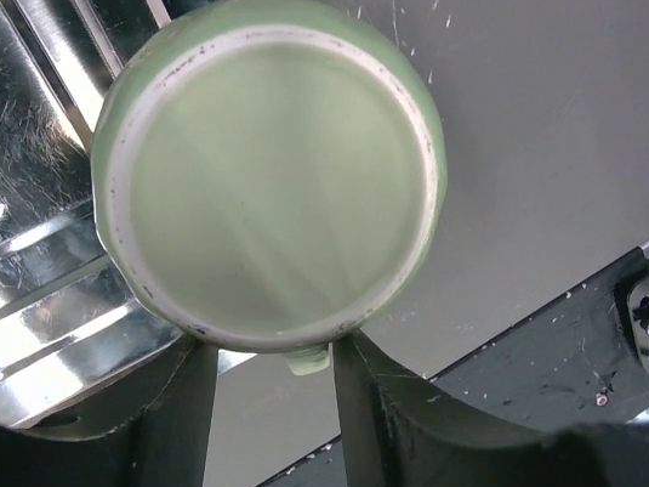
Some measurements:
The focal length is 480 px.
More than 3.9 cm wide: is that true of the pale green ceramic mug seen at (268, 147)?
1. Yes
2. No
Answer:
1. Yes
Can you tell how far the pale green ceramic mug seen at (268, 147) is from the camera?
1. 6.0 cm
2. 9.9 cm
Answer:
2. 9.9 cm
